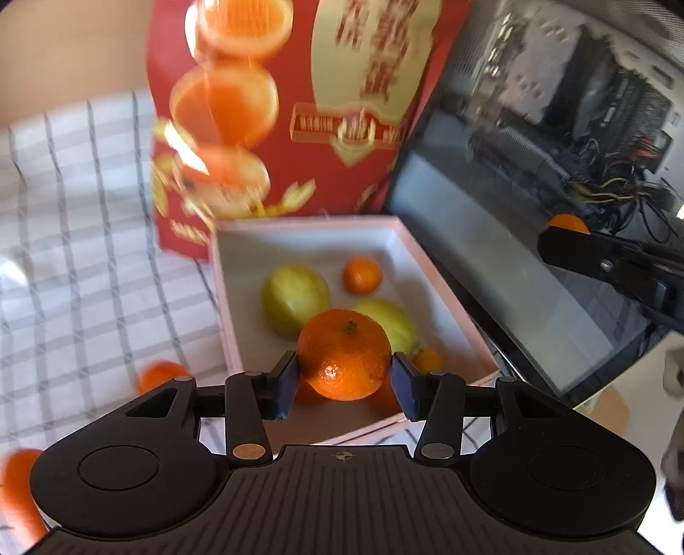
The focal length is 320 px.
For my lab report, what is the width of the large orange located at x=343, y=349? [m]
My estimate is 0.040 m.
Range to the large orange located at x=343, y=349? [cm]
Roughly 12.7 cm.
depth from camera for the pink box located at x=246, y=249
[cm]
The camera is 28.0 cm from the pink box located at x=246, y=249.
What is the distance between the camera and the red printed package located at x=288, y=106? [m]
It's 0.219 m away.
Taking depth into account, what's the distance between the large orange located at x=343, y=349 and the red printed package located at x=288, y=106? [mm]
Close to 191 mm.
